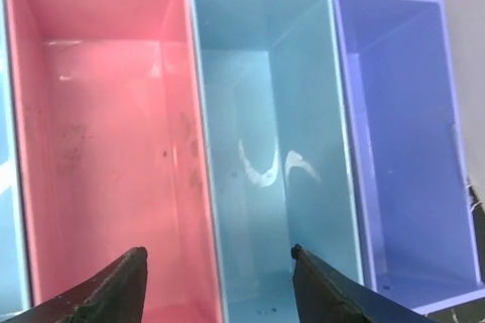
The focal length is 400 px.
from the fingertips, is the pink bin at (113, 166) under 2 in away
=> No
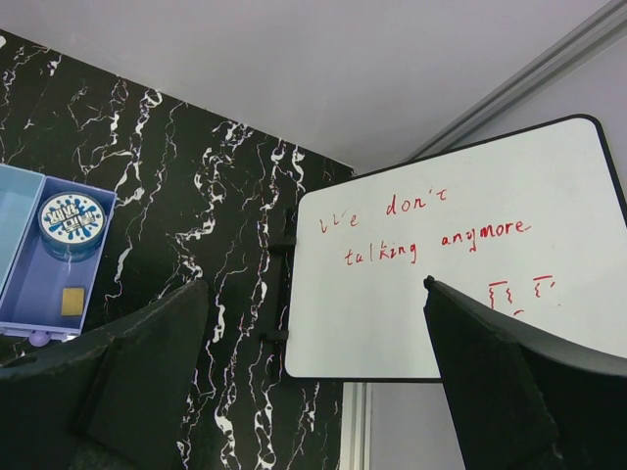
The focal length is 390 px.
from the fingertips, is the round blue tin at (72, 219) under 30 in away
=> Yes
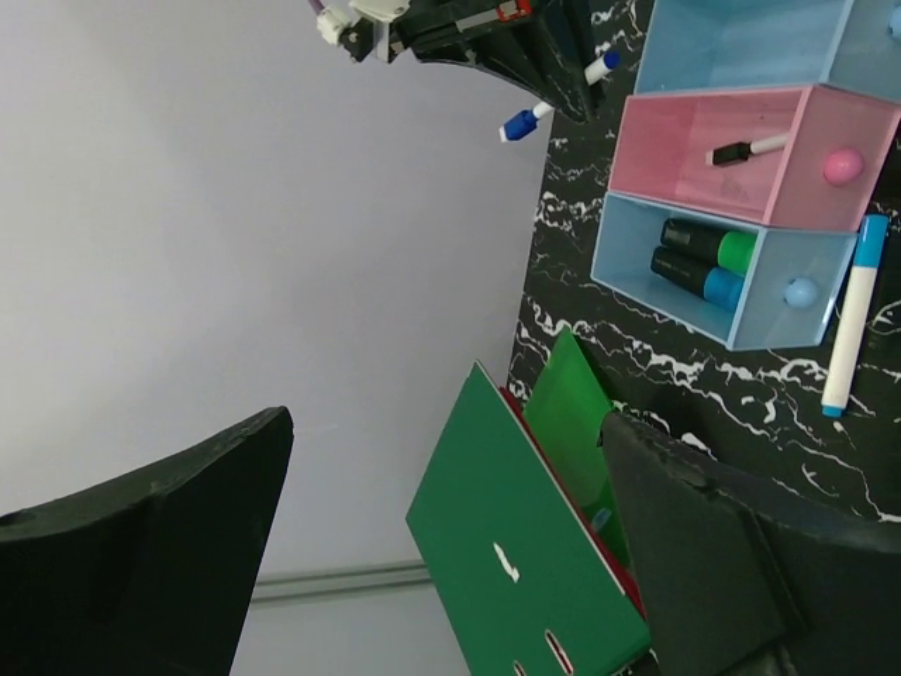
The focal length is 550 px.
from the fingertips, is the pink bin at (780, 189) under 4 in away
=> No
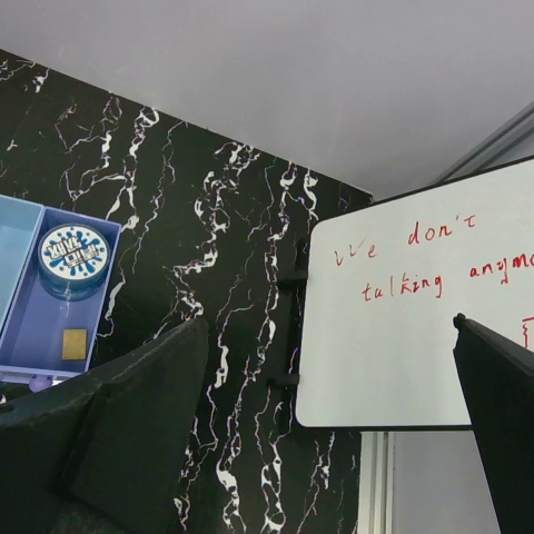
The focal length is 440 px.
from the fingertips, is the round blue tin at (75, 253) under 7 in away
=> No
